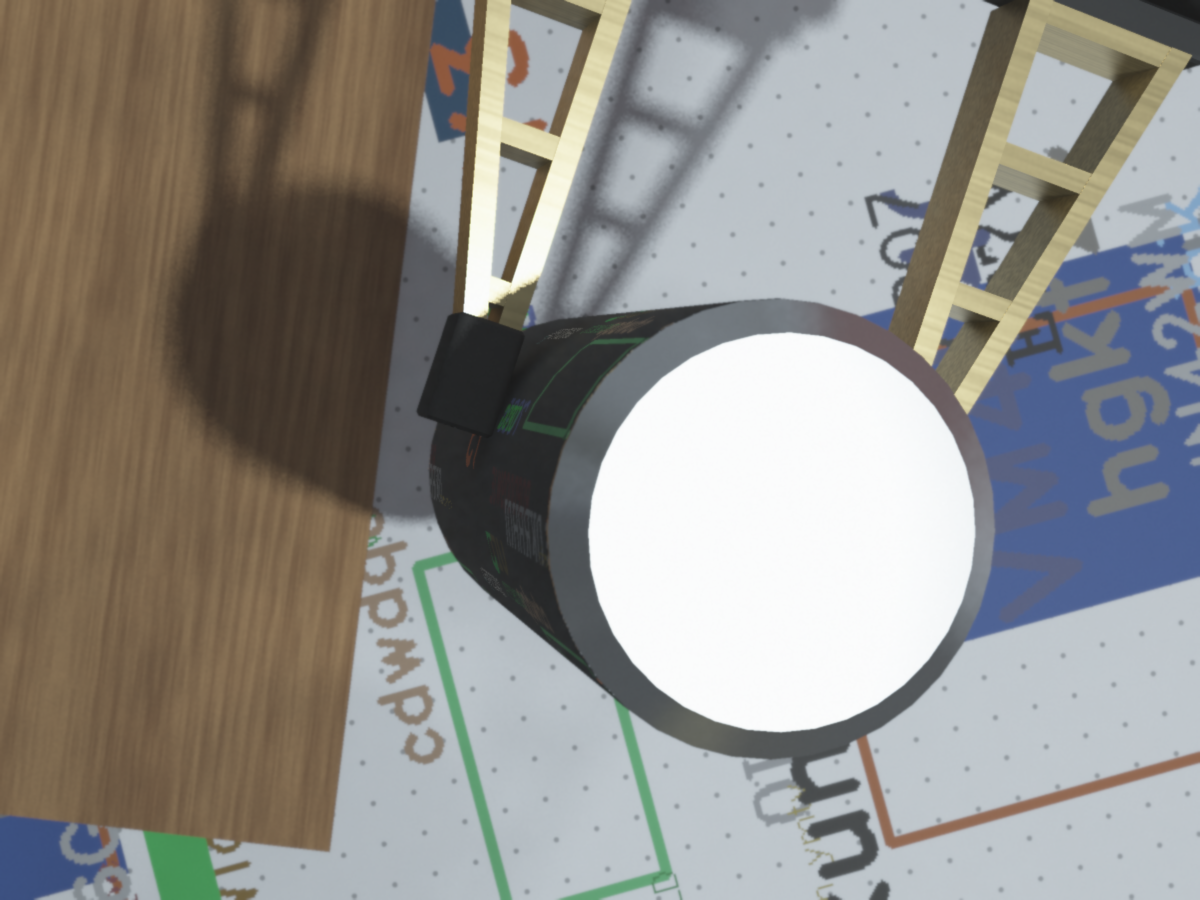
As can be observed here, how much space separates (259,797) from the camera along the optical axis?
0.492m

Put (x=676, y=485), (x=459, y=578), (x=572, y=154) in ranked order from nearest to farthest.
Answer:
(x=676, y=485) → (x=572, y=154) → (x=459, y=578)

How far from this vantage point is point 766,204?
50.4 centimetres

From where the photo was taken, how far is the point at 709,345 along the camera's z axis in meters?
0.235

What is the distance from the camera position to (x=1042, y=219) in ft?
1.027

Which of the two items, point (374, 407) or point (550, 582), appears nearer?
point (550, 582)

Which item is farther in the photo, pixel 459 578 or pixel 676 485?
pixel 459 578

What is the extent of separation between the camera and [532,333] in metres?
0.338

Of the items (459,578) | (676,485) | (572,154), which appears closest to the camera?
(676,485)

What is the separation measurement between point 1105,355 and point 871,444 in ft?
0.924

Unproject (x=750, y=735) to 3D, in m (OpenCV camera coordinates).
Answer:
(0.017, 0.032, 0.238)

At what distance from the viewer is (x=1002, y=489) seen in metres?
0.502

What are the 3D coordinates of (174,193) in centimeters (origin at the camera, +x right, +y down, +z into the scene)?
(-10.1, -6.1, 50.0)

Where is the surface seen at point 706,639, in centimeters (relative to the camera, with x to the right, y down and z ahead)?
(1.2, 2.1, 23.6)

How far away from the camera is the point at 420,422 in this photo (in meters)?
0.499

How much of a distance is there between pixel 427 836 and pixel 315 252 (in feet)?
0.461

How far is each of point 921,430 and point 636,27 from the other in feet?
0.939

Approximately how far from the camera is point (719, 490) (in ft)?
0.772

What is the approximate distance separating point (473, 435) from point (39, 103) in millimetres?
237

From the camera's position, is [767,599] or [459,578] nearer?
[767,599]

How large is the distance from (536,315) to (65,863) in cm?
16.9

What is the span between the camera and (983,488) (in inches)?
9.59

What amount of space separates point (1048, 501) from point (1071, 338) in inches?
1.56
